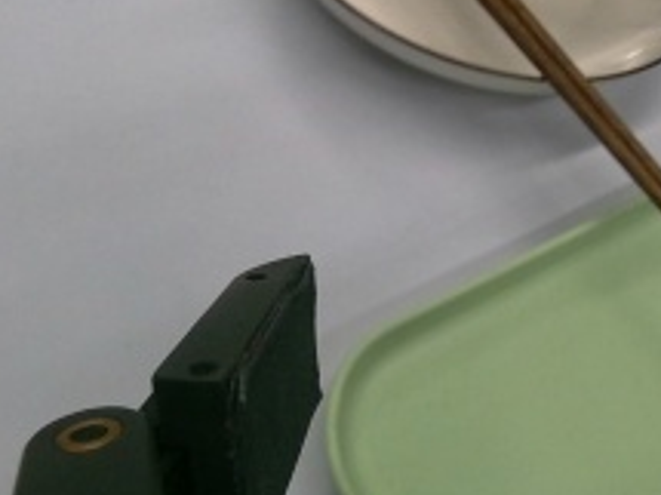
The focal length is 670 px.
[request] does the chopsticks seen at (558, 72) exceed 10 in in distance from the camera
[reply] Nope
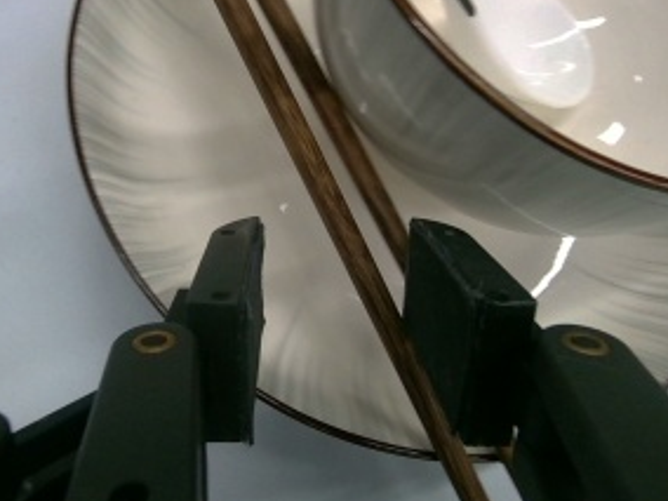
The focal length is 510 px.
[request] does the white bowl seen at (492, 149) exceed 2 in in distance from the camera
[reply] Yep
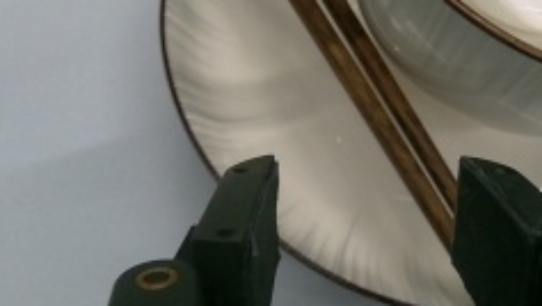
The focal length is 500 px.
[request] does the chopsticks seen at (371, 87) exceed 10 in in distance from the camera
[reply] Nope
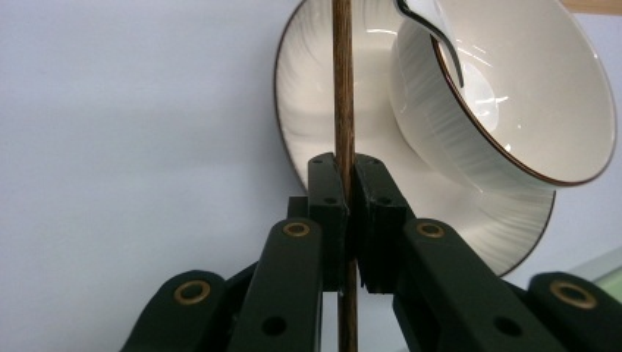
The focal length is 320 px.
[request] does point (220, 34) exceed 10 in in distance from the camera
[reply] Nope
